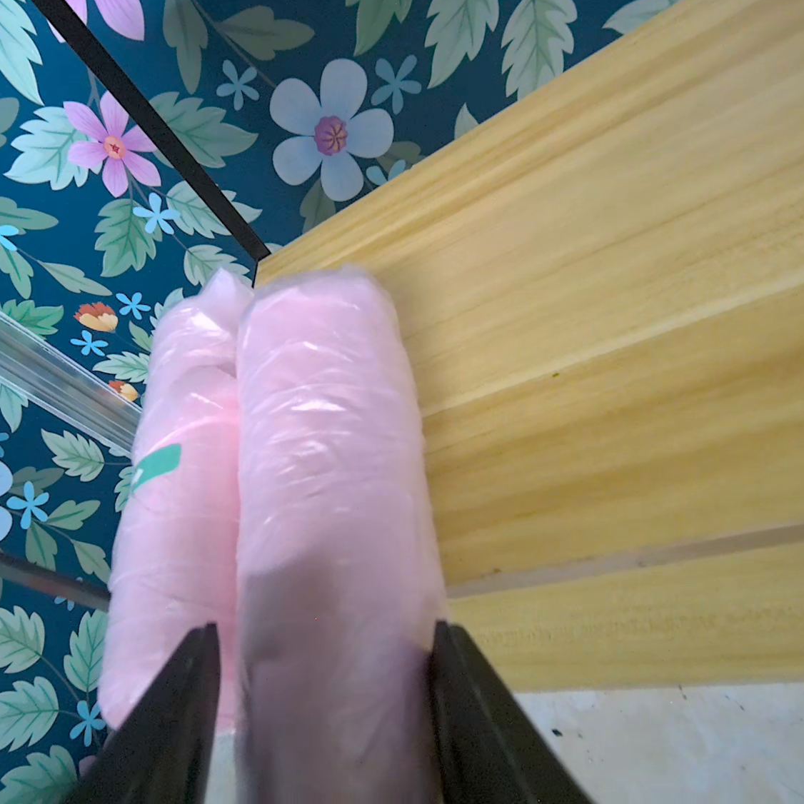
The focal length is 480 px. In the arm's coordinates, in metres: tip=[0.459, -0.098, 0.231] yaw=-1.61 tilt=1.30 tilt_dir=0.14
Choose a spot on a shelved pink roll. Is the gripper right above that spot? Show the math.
Shelved pink roll: at (322, 430)
Where the gripper would land: (332, 649)
Gap right in the picture ≈ 0.006 m, ignoring height (the point only appears left of the landing spot because of the viewpoint)
Gap up in the picture ≈ 0.040 m
Picture right, in the arm's axes = (cos(yaw), sin(yaw)) = (cos(-1.61), sin(-1.61)) = (-0.039, -0.999)
Picture up, in the arm's axes = (-sin(yaw), cos(yaw)) = (0.999, -0.039)
Move = gap right * picture right + gap up * picture up = 0.006 * (-0.039, -0.999) + 0.040 * (0.999, -0.039) = (0.040, -0.008) m
Target = tip + move = (0.459, -0.098) + (0.040, -0.008) = (0.499, -0.106) m
Distance to move = sqrt(0.040^2 + (-0.008)^2) = 0.041 m
Lined up (within 0.02 m)? 0.041 >= 0.02, so no
